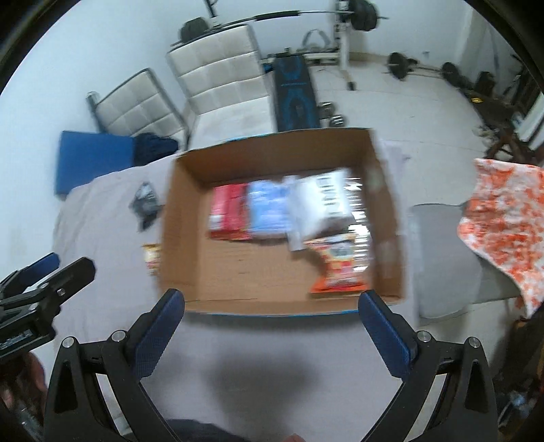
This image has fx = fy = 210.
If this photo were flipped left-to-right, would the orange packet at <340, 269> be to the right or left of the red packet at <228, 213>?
left
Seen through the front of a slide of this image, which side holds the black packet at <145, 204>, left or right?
left
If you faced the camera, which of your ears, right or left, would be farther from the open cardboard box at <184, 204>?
left
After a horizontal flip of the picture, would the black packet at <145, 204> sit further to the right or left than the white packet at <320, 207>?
right
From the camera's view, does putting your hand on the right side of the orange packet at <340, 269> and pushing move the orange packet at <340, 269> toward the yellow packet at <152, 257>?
yes
